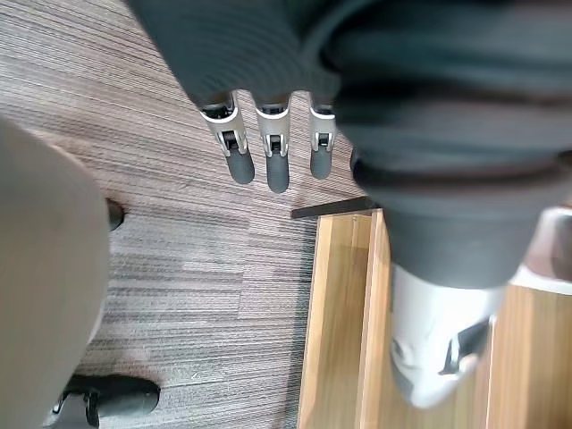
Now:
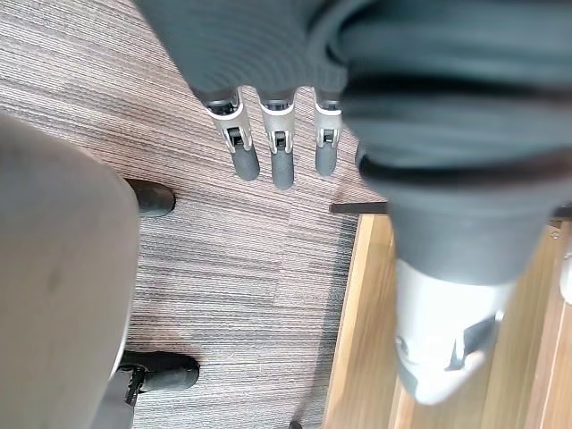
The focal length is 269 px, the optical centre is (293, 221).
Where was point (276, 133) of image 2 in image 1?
moved
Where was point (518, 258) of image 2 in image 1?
moved
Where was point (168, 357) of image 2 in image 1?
[123, 381]
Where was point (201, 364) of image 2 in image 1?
[162, 387]
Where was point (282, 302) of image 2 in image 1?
[247, 314]
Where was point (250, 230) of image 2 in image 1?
[208, 241]
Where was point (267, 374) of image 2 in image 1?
[236, 391]
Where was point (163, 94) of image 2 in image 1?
[104, 109]
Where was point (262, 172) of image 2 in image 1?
[216, 182]
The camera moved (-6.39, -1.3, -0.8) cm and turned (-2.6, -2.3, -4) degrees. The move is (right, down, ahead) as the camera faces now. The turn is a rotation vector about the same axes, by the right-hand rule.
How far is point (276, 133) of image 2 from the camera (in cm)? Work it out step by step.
Match in image 1: it moved, so can't triangulate
Depth by eye ≈ 14.8 cm
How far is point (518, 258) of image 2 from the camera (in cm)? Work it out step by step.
Match in image 1: it moved, so can't triangulate
Depth by eye ≈ 8.6 cm
